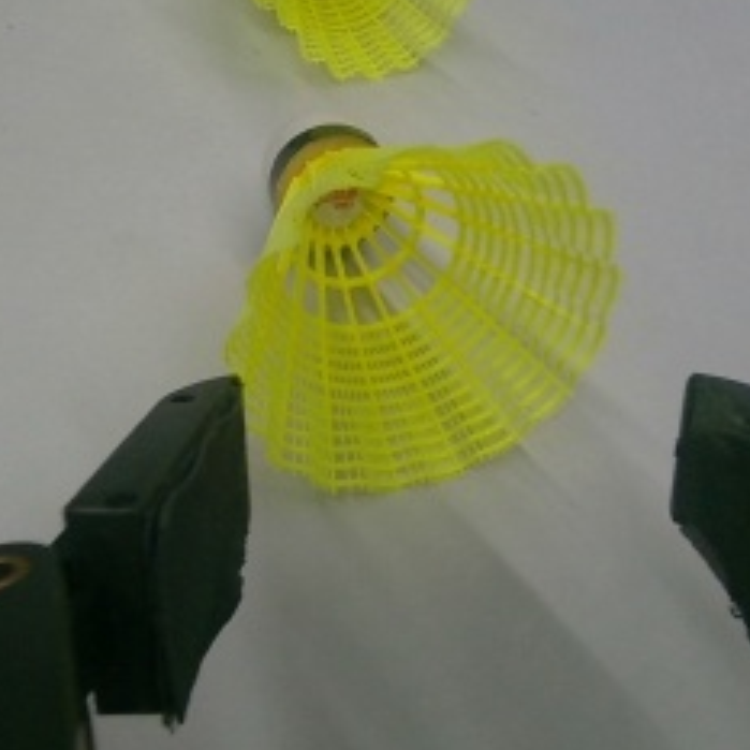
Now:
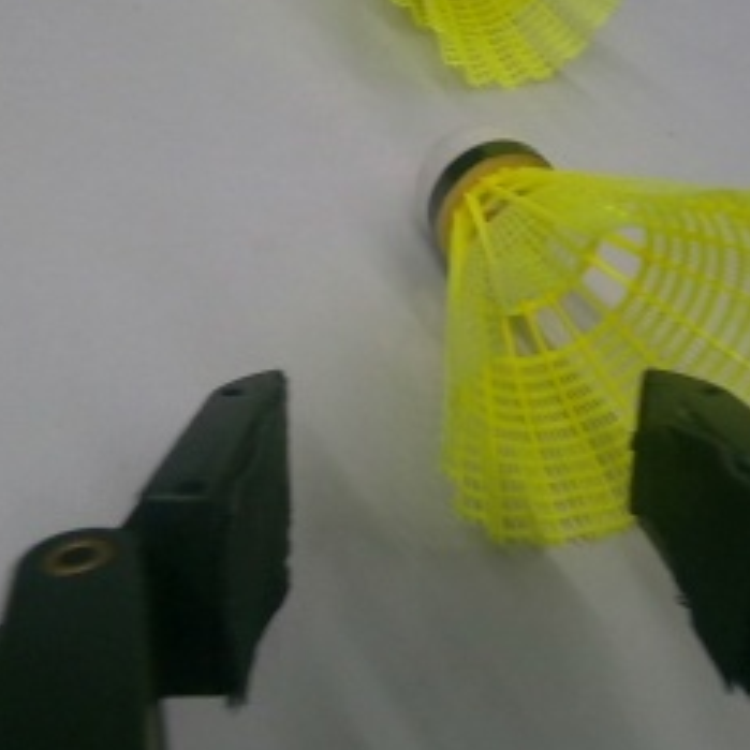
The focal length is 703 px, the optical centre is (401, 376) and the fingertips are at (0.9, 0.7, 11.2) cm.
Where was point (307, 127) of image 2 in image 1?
[172, 127]
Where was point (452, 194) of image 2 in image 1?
[283, 178]
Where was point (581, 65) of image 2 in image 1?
[448, 54]
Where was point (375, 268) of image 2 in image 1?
[231, 253]
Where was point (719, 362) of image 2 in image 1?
[533, 309]
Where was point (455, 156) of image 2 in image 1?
[286, 142]
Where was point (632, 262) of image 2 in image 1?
[452, 225]
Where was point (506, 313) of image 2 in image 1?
[348, 285]
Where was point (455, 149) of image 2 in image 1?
[287, 136]
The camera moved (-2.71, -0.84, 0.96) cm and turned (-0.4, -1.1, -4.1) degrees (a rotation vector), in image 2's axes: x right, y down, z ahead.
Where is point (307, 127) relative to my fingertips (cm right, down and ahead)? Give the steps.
In image 1: (172, 127)
Lens distortion: small
Without the rotation = (172, 127) rotated by (0.4, 1.1, 4.1) degrees = (205, 108)
Disparity in x = 205 - 307 = -102 px
Pixels from centre = 205 - 401 = -196 px
Depth = (focal length * move right - pixels from centre * move ahead) / disparity = (703 * (-2.71) - (-196) * 0.96) / (-102) = (-1905.13 - (-188.16)) / (-102) = -1716.97 / (-102) = 16.8 cm
Right of the camera = (x - centre x) * depth / focal length = (307 - 401) * 16.8 / 703 = -2.2 cm
Down from the camera = (y - centre y) * depth / focal length = (127 - 376) * 16.8 / 703 = -6.0 cm
Offset = (right, down, depth) - fingertips = (-2.2, -6.0, 16.8) - (0.9, 0.7, 11.2) = (-3.1, -6.7, 5.6) cm
Between the fingers? no
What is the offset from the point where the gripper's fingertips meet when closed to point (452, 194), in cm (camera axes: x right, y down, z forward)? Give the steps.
In image 1: (283, 178)
Lens distortion: small
Without the rotation = (283, 178) rotated by (0.4, 1.1, 4.1) degrees = (311, 166)
Disparity in x = 311 - 452 = -141 px
Pixels from centre = 311 - 401 = -90 px
Depth = (focal length * move right - pixels from centre * move ahead) / disparity = (703 * (-2.71) - (-90) * 0.96) / (-141) = (-1905.13 - (-86.4)) / (-141) = -1818.73 / (-141) = 12.9 cm
Right of the camera = (x - centre x) * depth / focal length = (452 - 401) * 12.9 / 703 = 0.9 cm
Down from the camera = (y - centre y) * depth / focal length = (194 - 376) * 12.9 / 703 = -3.3 cm
Offset = (right, down, depth) - fingertips = (0.9, -3.3, 12.9) - (0.9, 0.7, 11.2) = (0.0, -4.0, 1.7) cm
Between the fingers? no
